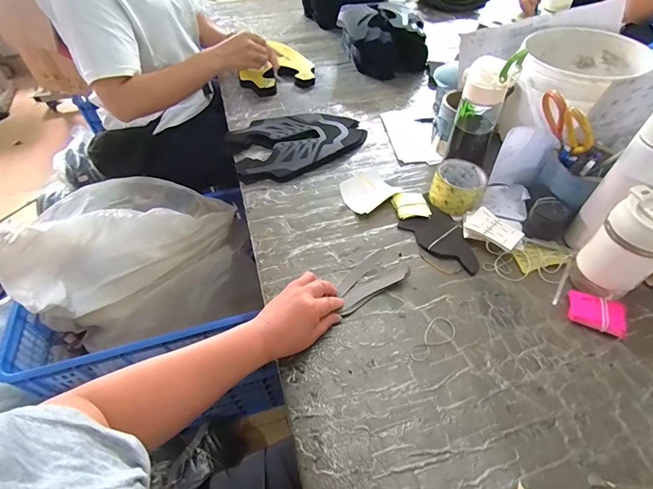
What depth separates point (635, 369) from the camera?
0.462 m

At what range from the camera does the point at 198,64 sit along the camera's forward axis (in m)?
0.758

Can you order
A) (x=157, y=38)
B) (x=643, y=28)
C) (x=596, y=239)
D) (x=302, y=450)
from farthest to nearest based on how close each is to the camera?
1. (x=643, y=28)
2. (x=157, y=38)
3. (x=596, y=239)
4. (x=302, y=450)

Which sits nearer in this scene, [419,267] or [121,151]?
[419,267]

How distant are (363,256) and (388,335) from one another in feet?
0.471

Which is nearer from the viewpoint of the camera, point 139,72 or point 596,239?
point 596,239

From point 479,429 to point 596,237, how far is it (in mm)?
309

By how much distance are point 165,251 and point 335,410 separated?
544 mm

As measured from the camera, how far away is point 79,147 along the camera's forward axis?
4.904 feet

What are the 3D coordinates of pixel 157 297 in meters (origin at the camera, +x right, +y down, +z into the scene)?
(-0.370, 0.116, 0.781)

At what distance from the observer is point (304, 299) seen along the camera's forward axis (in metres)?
0.458

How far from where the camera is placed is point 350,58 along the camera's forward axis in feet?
3.394

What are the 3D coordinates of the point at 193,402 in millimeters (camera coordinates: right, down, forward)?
(-147, 174, 392)

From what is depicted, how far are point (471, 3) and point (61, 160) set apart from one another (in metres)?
1.741

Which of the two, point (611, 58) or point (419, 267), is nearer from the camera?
point (419, 267)

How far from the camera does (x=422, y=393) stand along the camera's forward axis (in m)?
0.447

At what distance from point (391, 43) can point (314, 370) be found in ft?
2.715

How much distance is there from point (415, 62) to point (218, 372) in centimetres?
93.1

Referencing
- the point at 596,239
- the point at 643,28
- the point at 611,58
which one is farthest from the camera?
the point at 643,28

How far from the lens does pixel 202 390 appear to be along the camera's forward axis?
398 millimetres

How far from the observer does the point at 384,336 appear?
49.8cm

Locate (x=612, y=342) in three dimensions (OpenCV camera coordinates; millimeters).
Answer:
(390, 134, 485)

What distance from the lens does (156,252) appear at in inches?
30.63
